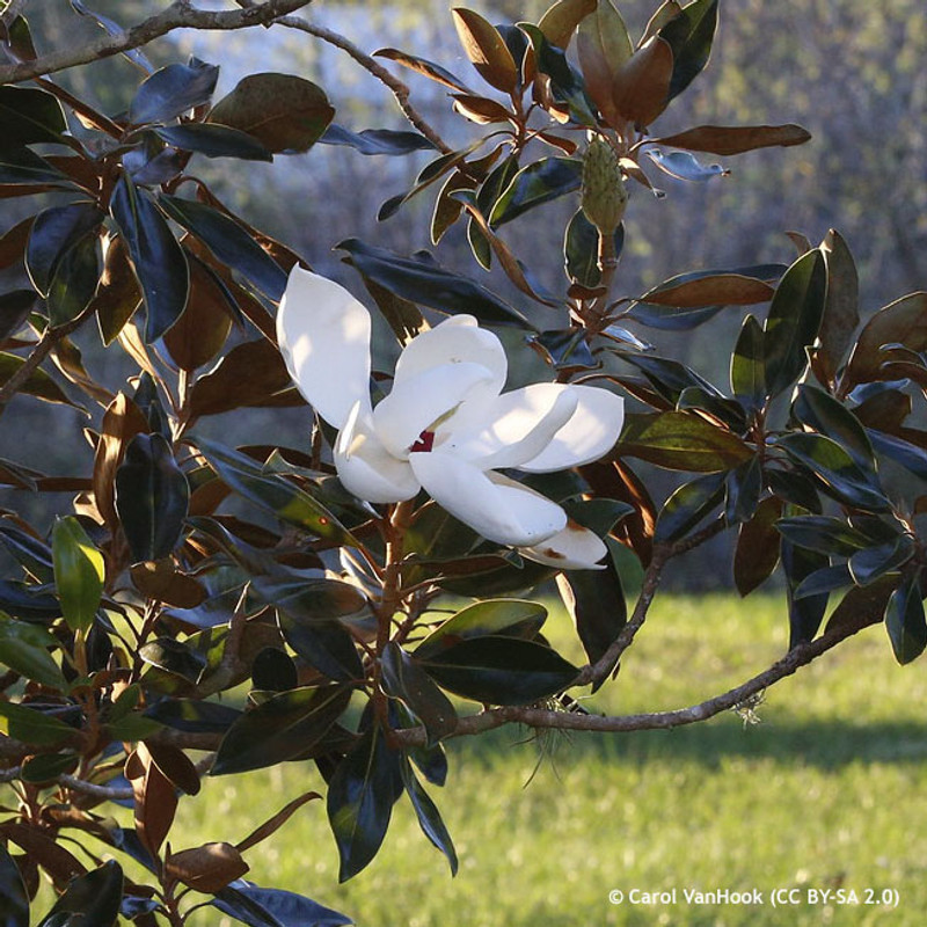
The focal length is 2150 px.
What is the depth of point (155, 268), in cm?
132.0
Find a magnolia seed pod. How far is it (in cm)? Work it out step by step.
Pixel: (603, 187)
Edge pixels: (598, 138), (607, 234)
Size in the image = √((607 - 598)² + (234 - 138)²) = 96 px
True size ≈ 6.3 cm
Depth = focal length × true size / size in the image = 2150 × 6.3 / 96 = 141.1 cm
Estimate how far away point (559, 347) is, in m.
1.423
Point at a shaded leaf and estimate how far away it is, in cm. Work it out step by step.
Pixel: (429, 283)
Edge pixels: (336, 246), (528, 325)
Size in the image = √((528 - 336)² + (325 - 246)²) = 208 px
True size ≈ 13.2 cm
Depth = focal length × true size / size in the image = 2150 × 13.2 / 208 = 136.4 cm
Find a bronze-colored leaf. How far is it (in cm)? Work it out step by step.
Pixel: (735, 138)
Edge pixels: (648, 141), (810, 134)
Size in the image = √((810 - 648)² + (141 - 134)²) = 162 px
True size ≈ 11.7 cm
Depth = focal length × true size / size in the image = 2150 × 11.7 / 162 = 155.3 cm
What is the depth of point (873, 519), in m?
1.440
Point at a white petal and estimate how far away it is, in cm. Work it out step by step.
Pixel: (325, 344)
Edge pixels: (299, 267), (345, 421)
Size in the image = √((345 - 299)² + (421 - 267)²) = 161 px
True size ≈ 9.1 cm
Depth = focal length × true size / size in the image = 2150 × 9.1 / 161 = 121.5 cm
